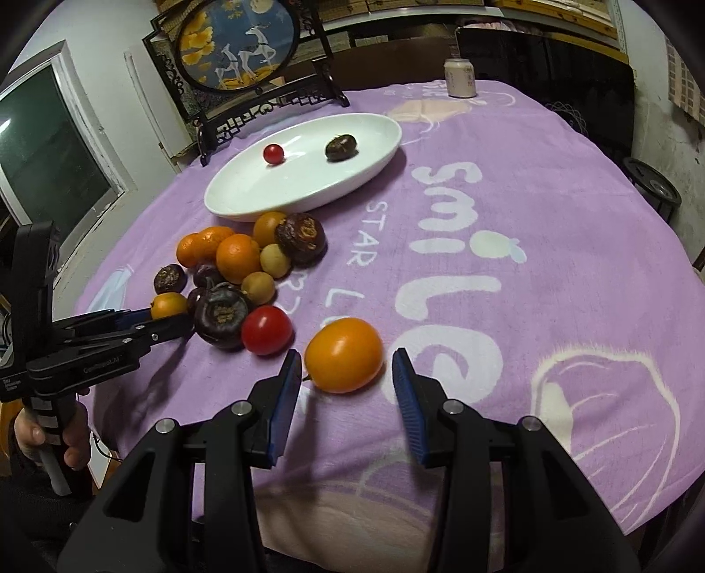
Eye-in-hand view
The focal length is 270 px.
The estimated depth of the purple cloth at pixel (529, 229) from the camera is 171 mm.
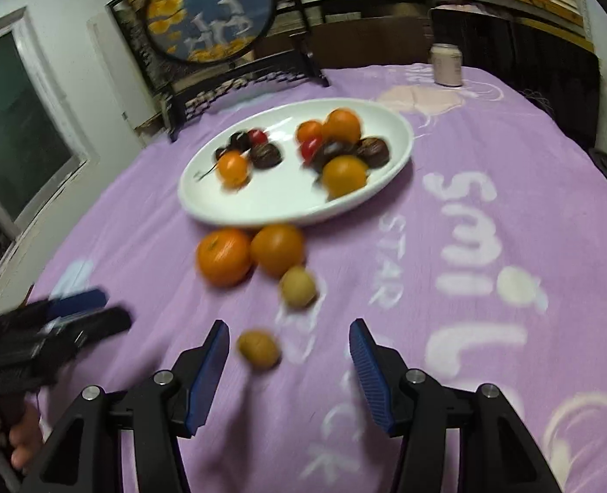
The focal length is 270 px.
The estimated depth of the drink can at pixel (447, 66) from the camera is 378 mm.
